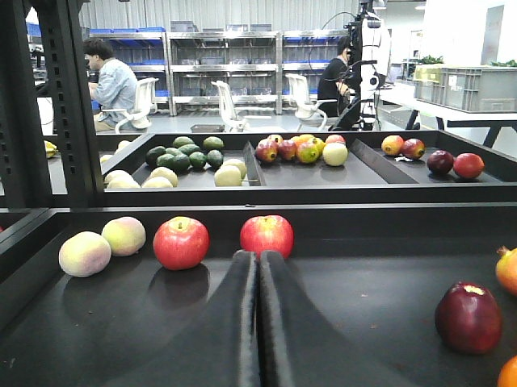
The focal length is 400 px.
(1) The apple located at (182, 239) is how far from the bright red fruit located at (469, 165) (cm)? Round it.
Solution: 87
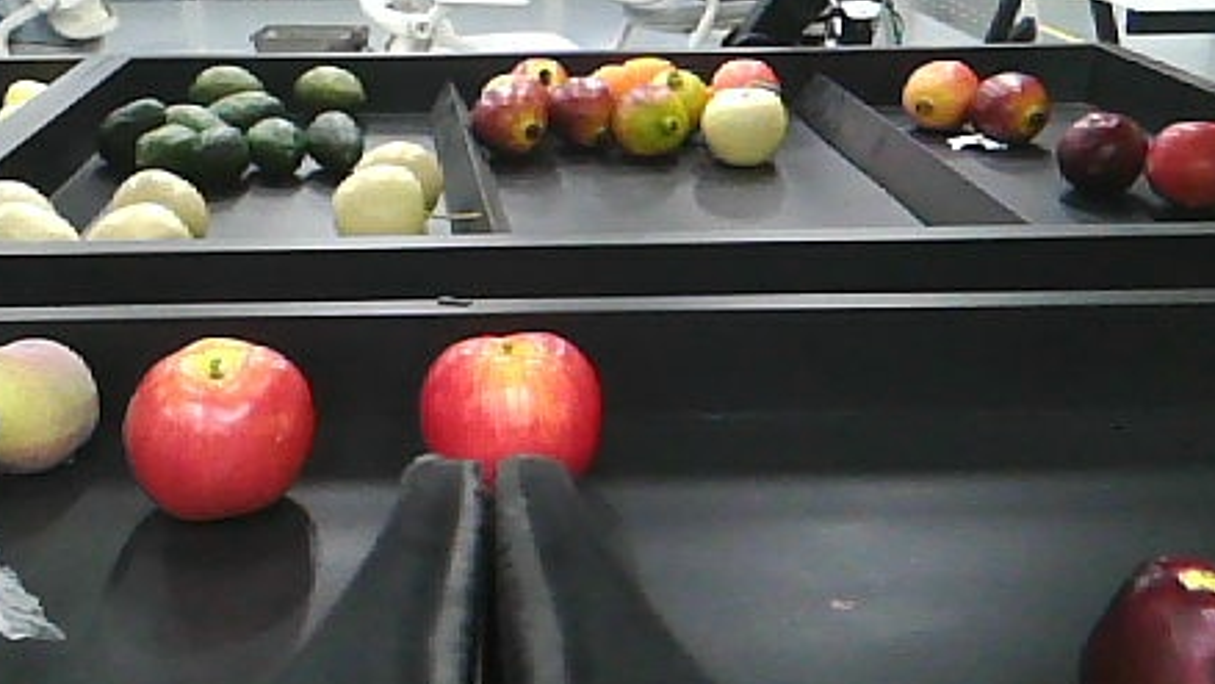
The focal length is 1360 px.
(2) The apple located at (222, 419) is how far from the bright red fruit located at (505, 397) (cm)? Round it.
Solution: 14
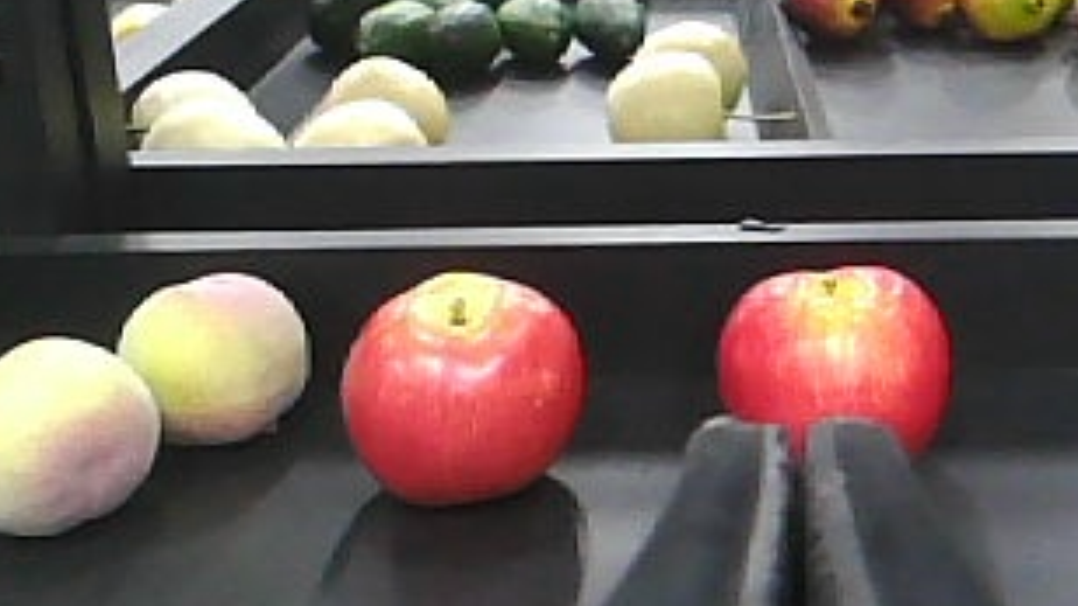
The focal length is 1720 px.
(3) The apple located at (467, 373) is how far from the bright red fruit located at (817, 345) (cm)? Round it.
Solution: 14
